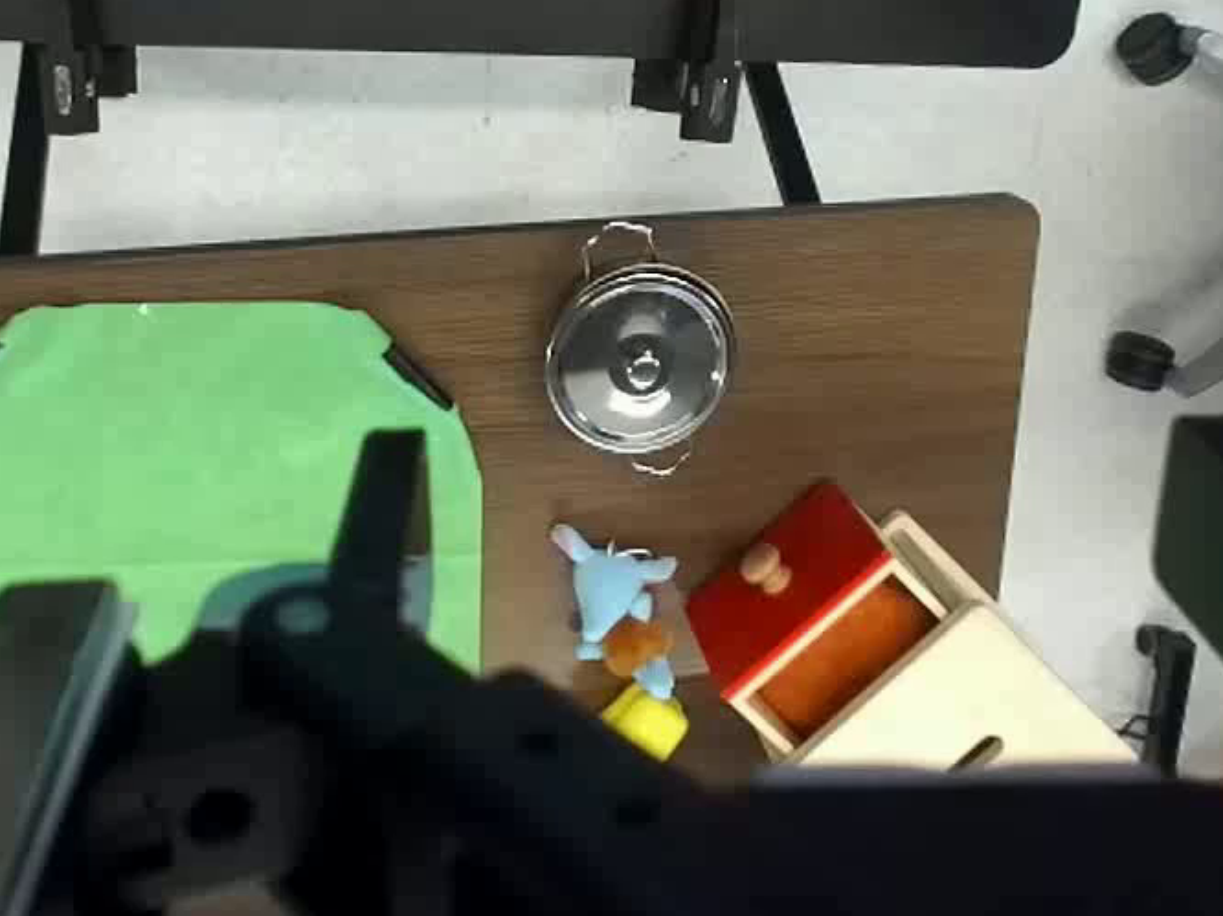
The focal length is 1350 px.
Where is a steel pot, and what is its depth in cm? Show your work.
Location: (641, 344)
Endpoints: (606, 451), (673, 266)
Apparent span = √((673 − 606)² + (451 − 266)²) = 197 px
Actual span ≈ 10.1 cm
Depth = focal length × actual span ÷ apparent span = 1350 × 10.1 ÷ 197 = 69.2 cm
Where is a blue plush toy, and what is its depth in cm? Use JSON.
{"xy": [617, 573], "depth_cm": 72.1}
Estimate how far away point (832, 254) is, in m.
0.710
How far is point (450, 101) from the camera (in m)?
1.443
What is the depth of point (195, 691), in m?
0.112
